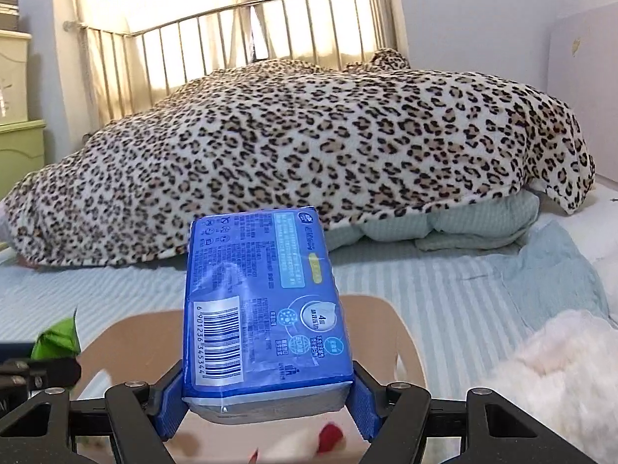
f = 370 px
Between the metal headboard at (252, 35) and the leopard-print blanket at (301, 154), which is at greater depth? I'd go with the metal headboard.
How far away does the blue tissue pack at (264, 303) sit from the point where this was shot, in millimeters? About 132 mm from the camera.
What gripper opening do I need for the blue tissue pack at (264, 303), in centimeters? I'd estimate 5.6 cm.
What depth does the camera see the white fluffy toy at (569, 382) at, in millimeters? 187 mm, roughly.
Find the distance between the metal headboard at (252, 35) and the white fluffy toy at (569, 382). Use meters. ~2.066 m
